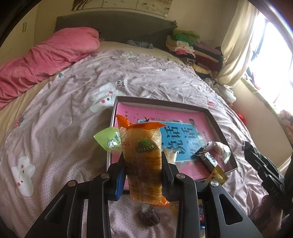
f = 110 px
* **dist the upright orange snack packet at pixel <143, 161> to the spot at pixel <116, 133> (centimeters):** 12.4
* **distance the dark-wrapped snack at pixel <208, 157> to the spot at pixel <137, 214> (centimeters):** 18.6
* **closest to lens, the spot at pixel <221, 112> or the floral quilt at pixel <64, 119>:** floral quilt at pixel <64, 119>
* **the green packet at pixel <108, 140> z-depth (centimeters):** 17.9
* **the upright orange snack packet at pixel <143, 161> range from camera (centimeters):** 9.2
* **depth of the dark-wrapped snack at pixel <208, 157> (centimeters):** 21.8
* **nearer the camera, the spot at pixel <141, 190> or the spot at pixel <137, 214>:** spot at pixel <141, 190>
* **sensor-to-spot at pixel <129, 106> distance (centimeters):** 30.1
